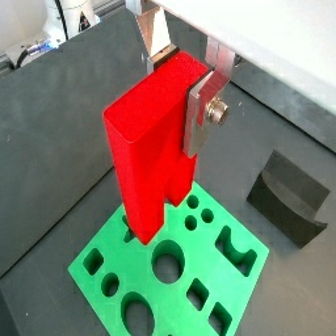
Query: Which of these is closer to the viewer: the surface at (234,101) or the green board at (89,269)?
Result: green board at (89,269)
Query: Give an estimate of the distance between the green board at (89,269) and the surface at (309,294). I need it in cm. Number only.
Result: 37.4
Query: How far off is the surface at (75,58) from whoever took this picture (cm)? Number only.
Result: 65.6
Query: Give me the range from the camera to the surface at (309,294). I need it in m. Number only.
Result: 0.350
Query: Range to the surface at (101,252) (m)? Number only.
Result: 0.327
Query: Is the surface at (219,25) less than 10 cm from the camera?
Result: yep
